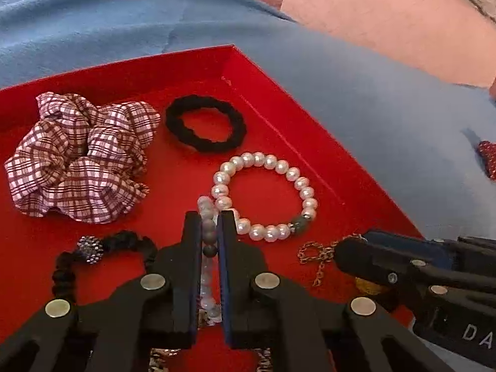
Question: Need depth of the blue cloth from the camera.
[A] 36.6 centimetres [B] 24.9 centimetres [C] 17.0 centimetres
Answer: B

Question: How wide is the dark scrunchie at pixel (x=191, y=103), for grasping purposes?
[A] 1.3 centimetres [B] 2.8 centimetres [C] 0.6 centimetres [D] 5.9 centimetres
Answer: D

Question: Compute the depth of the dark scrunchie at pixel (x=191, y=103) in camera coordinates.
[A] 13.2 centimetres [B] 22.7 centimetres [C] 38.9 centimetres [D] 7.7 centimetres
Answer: B

